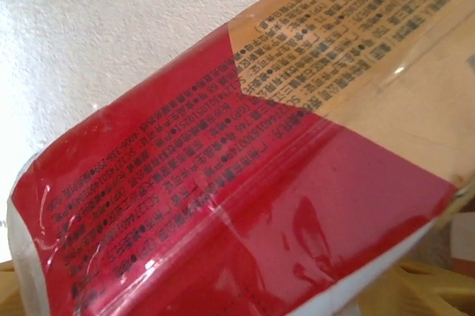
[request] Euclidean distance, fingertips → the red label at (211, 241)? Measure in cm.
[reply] ~4.6 centimetres
